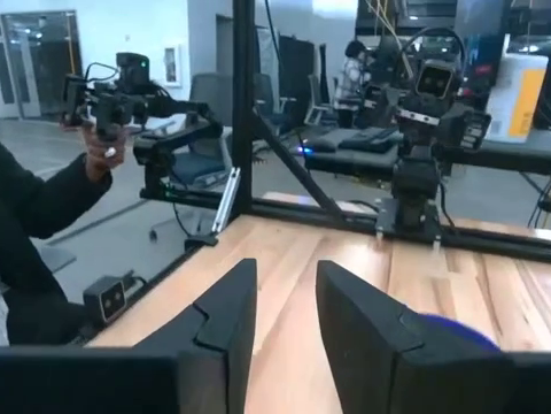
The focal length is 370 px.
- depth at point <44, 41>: 4.40 m.
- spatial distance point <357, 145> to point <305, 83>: 3.40 m.
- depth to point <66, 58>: 4.47 m.
